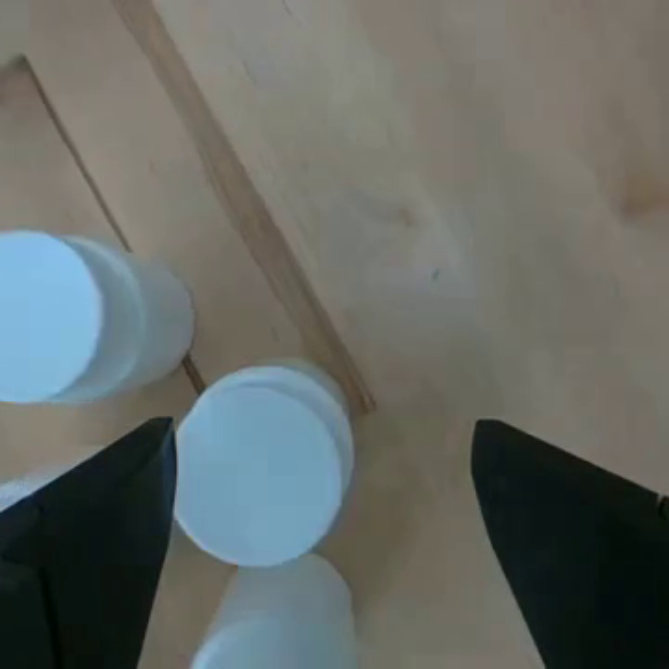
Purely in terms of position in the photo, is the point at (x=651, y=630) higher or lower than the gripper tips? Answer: In the photo, the point at (x=651, y=630) appears lower than the gripper tips.
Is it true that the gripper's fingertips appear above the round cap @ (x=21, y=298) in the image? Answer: No.
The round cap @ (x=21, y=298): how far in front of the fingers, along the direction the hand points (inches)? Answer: The round cap @ (x=21, y=298) is 0.8 inches ahead.
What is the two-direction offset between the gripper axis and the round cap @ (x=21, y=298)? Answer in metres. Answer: Go 0.061 metres left and 0.021 metres up.
